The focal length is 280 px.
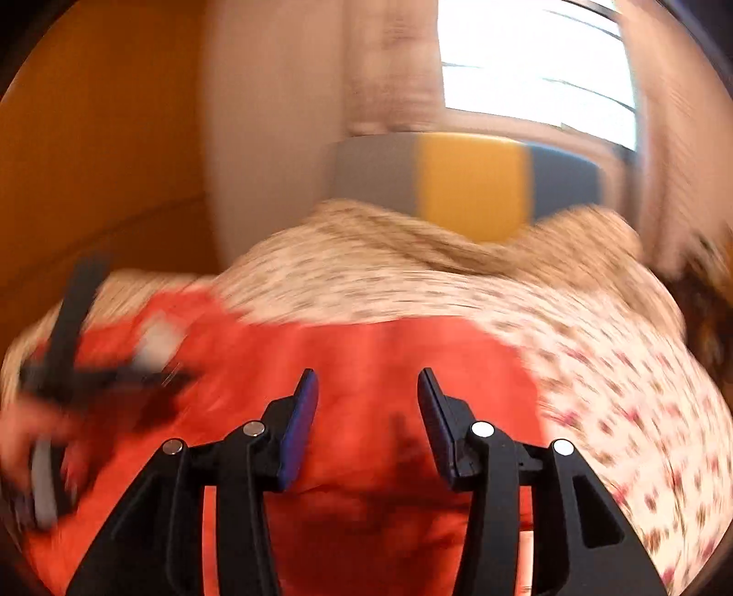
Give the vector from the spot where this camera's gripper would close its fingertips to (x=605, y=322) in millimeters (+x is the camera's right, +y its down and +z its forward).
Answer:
(391, -12, 208)

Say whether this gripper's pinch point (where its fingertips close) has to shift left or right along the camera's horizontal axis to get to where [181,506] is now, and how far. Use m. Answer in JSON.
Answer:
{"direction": "left", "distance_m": 0.050}

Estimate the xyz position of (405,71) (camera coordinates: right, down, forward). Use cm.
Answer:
(15.7, -94.1, 82.3)

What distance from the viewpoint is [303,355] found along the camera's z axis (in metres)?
0.22

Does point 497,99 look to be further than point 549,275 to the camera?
Yes

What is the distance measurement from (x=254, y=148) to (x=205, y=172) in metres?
0.38

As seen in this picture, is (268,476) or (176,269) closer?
(268,476)

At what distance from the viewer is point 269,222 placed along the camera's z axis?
1.52 metres

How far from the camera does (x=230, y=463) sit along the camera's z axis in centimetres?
6.4

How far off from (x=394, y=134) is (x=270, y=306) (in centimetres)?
86.1

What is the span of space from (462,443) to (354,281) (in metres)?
0.58

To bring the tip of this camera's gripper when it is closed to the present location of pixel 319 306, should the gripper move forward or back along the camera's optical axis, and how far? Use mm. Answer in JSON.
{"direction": "forward", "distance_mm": 293}

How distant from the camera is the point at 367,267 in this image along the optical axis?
700 millimetres

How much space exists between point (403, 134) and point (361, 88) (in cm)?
30.9

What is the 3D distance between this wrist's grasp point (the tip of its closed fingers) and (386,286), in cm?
47.1

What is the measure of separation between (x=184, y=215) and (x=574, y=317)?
1.78 m

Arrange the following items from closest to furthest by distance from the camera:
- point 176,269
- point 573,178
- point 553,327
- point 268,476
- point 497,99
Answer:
point 268,476
point 553,327
point 573,178
point 497,99
point 176,269

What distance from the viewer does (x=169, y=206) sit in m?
1.21

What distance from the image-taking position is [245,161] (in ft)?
4.51

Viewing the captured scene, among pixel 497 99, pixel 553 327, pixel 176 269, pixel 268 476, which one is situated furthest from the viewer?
pixel 176 269

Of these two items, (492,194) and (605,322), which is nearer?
(605,322)

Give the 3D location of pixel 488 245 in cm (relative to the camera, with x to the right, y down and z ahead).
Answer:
(38.4, -19.4, 81.3)

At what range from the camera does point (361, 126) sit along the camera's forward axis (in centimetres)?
103.0

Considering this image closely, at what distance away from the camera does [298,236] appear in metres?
0.85

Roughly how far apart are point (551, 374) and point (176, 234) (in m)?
1.72

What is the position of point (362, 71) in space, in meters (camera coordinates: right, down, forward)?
(-0.015, -0.988, 0.874)

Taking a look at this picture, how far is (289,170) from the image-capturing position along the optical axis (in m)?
1.33
